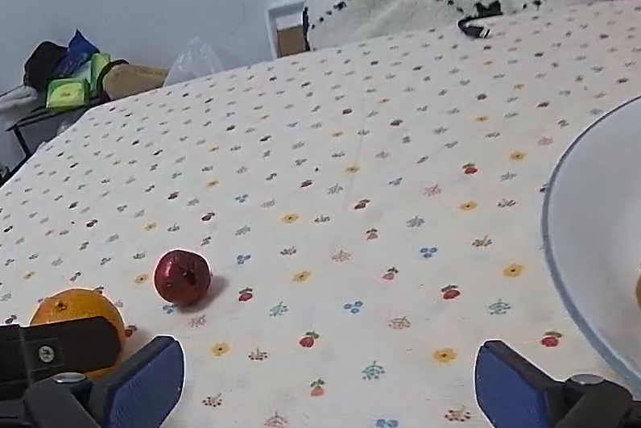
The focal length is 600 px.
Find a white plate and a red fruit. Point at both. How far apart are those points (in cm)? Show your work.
White plate: pixel (629, 185), depth ≈ 20.9 cm
Red fruit: pixel (181, 276), depth ≈ 25.2 cm
Difference across the image ≈ 18.1 cm
Depth difference = 25.2 - 20.9 = 4.3 cm
Total distance = √(difference across the image² + depth difference²) = √(18.1² + 4.3²) = 18.6 cm
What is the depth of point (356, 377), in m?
0.20
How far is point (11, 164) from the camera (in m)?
2.06
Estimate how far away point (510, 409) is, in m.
0.11
